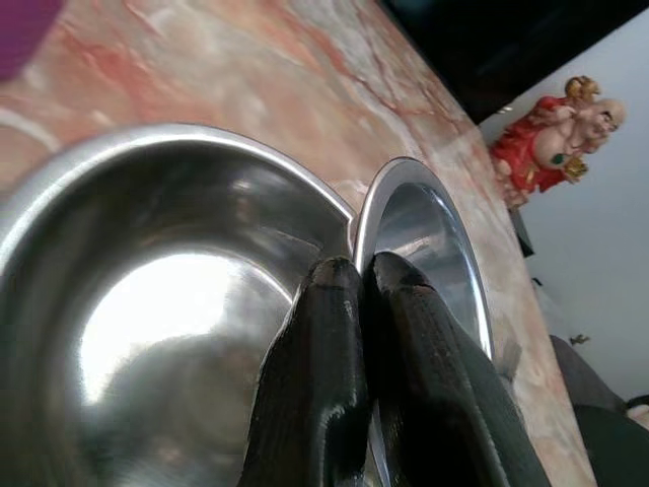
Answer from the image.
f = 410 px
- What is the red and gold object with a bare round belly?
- A laughing Buddha figurine
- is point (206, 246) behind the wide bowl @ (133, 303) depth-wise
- yes
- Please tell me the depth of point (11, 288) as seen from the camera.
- 3.7 inches
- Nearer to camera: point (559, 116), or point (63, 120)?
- point (63, 120)
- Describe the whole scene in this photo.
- Black gripper fingers hold the rim of a small metal bowl, tilted beside a larger metal bowl on a marble-patterned surface with pink and orange tones. A red and gold Buddha figurine stands in the background against a pale wall. Part of a purple object shows in one corner.
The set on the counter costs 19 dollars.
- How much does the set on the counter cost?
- 19 dollars
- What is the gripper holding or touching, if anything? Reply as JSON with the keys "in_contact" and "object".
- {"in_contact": true, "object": "smaller shiny metal bowl"}
